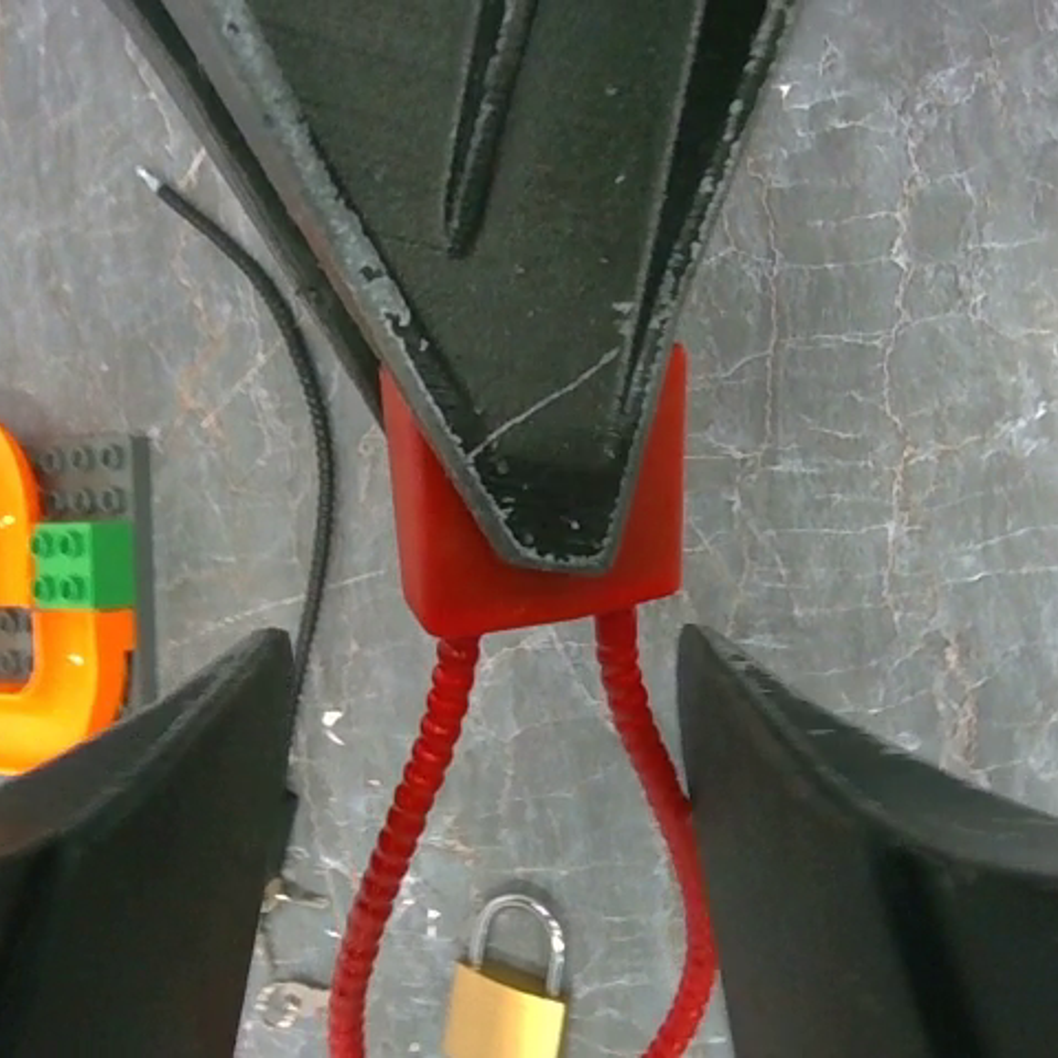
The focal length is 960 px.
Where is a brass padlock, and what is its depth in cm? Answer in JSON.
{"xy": [497, 997], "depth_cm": 28.4}
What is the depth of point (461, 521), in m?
0.104
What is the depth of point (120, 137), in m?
0.364
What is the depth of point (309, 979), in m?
0.333
